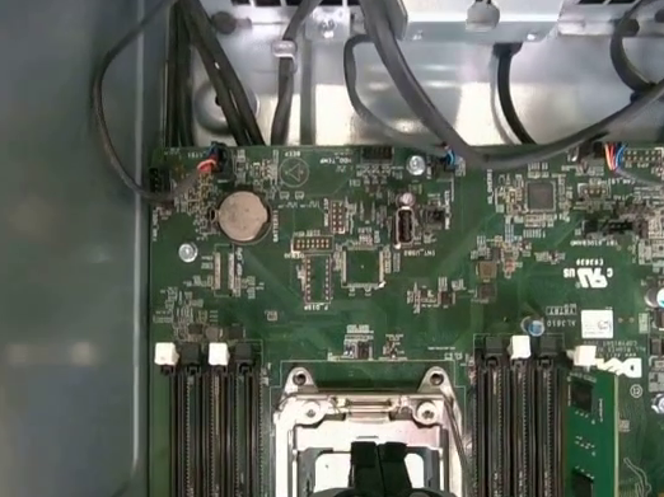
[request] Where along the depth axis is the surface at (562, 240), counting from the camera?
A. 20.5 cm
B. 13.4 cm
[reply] A. 20.5 cm
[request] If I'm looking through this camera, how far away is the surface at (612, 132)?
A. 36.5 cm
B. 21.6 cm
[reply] B. 21.6 cm
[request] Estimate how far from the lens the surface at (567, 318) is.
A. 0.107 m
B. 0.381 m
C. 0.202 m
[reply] C. 0.202 m
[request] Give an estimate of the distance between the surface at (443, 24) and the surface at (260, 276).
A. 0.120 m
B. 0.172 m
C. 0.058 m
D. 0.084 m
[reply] A. 0.120 m
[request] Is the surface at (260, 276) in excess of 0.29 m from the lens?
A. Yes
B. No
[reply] B. No
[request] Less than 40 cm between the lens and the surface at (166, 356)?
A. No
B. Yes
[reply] B. Yes
